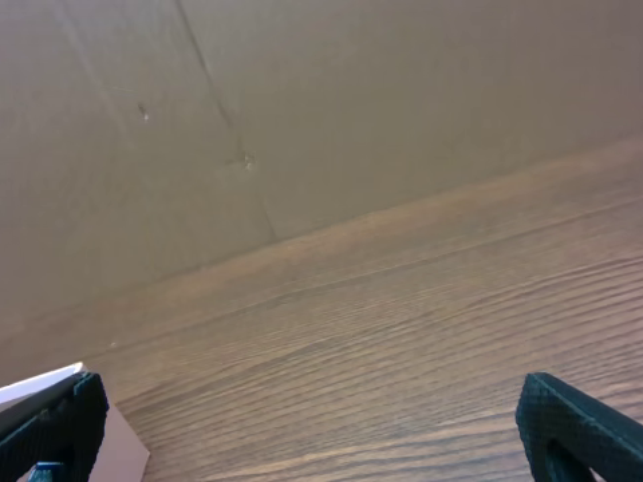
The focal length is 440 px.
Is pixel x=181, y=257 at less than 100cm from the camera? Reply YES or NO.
YES
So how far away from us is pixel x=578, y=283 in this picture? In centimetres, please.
About 37.6cm.
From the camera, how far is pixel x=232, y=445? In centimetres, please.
33.5cm from the camera.
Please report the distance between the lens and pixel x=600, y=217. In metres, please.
Roughly 0.450m.
